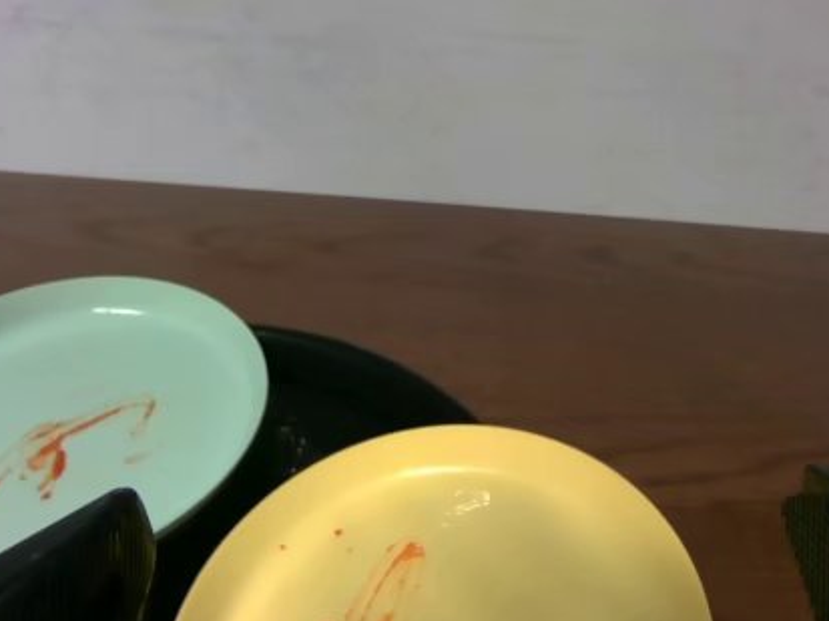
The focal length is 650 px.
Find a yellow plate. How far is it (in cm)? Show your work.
Pixel: (476, 537)
Edge pixels: (223, 540), (681, 540)
Size in pixels = 681 - 223 = 458 px
True size ~ 17.9 cm
Depth = focal length * true size / size in pixels = 650 * 17.9 / 458 = 25.4 cm
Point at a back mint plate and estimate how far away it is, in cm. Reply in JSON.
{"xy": [47, 417], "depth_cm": 31.6}
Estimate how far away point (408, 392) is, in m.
0.35
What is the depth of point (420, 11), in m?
0.53
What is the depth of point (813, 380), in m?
0.42
